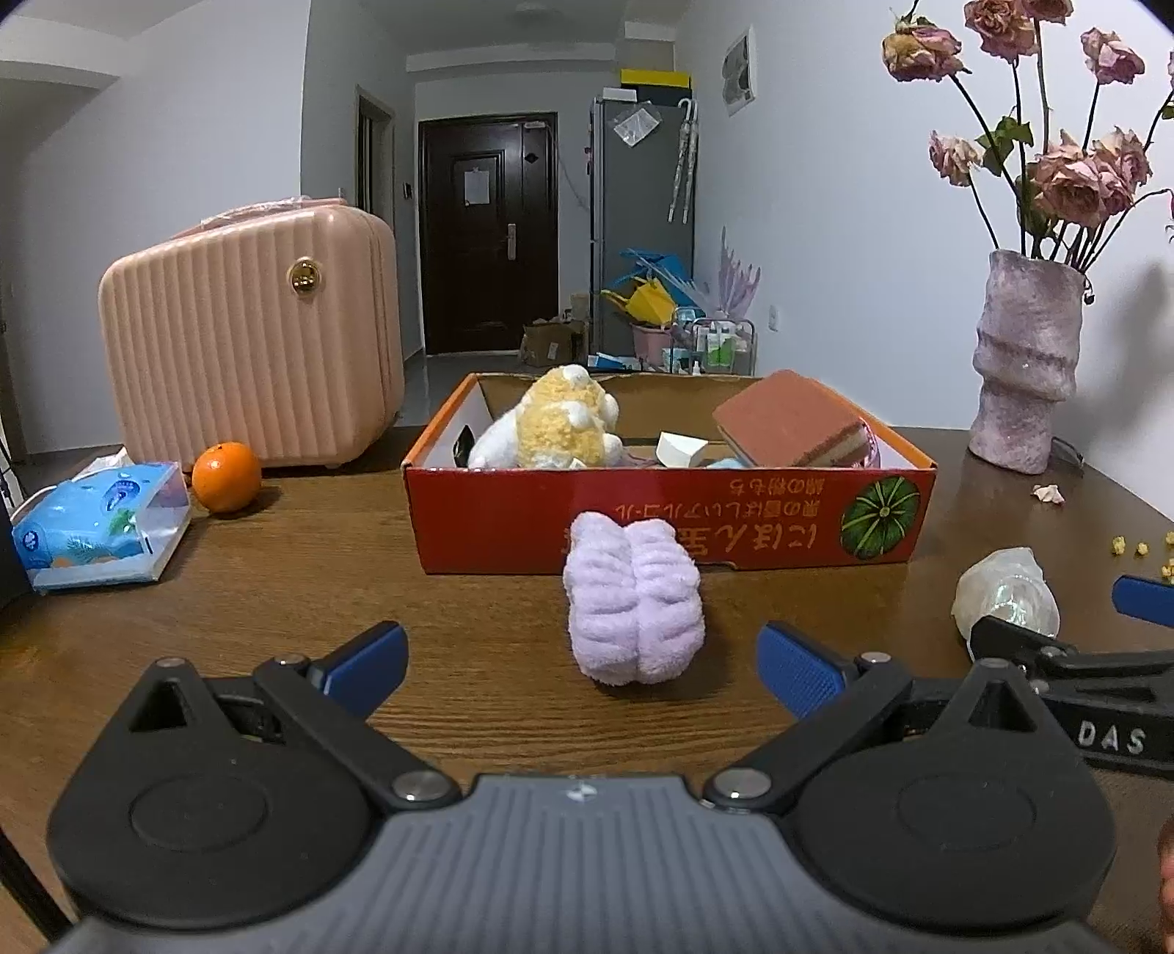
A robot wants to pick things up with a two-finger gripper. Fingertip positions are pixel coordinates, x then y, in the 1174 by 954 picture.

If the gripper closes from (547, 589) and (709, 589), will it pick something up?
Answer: Yes

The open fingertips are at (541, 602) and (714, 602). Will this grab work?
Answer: Yes

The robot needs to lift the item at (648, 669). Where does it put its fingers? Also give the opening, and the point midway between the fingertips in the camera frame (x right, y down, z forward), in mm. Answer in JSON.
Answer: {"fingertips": [[542, 603], [707, 594]], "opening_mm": 81, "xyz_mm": [20, 52, 259]}

